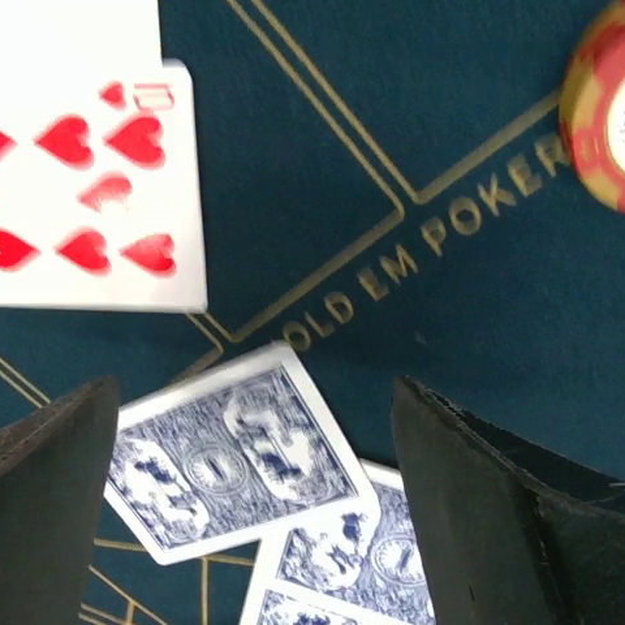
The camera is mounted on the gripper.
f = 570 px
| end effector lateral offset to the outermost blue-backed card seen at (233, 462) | 0.006m left |
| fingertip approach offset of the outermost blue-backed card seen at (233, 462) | 0.010m |
